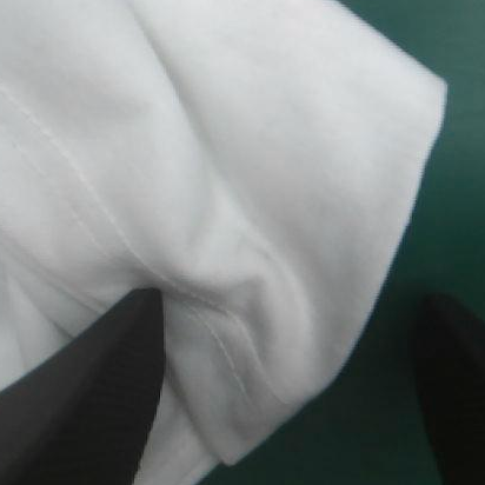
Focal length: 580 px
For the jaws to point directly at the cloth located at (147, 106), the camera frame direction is up.
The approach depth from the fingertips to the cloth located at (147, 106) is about 0.007 meters.
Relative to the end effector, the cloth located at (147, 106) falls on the left.
